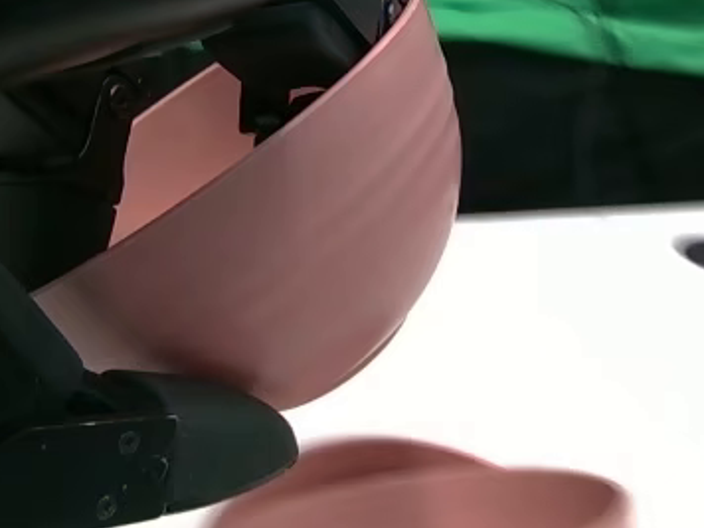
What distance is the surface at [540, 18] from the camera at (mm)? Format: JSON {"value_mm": 799}
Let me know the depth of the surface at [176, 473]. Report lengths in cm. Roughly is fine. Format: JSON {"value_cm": 11}
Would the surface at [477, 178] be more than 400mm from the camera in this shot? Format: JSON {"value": true}
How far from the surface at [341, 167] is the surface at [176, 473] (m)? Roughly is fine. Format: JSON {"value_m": 0.05}
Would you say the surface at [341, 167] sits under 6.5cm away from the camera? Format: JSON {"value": false}
